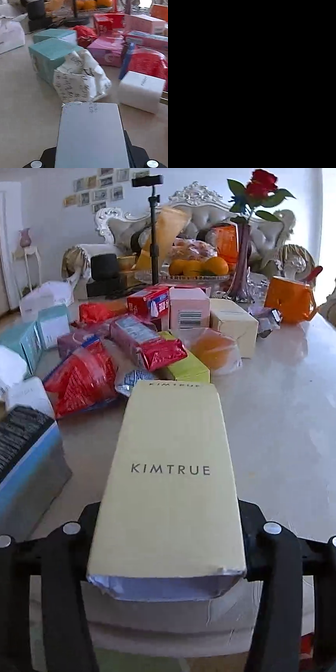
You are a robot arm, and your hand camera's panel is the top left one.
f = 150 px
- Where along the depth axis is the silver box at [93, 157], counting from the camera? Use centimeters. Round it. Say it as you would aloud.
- seven centimetres
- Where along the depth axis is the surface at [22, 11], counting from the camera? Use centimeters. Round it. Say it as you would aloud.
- one hundred sixty-nine centimetres
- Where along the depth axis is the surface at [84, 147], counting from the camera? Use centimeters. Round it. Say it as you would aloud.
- eight centimetres
